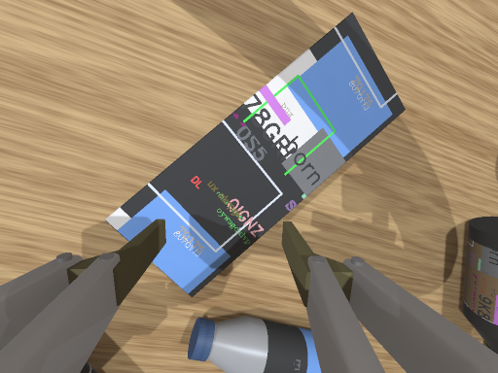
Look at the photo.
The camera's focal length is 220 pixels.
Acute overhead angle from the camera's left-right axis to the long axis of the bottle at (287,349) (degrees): 22°
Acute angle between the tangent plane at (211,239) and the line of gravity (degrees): 90°
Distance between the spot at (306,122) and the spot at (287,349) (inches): 7.4 inches
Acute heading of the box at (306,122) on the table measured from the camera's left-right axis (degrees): 40°
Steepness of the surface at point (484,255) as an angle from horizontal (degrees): 86°
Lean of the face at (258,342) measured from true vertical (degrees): 38°
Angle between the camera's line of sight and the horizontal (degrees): 75°
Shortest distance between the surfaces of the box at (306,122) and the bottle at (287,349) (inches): 1.4 inches
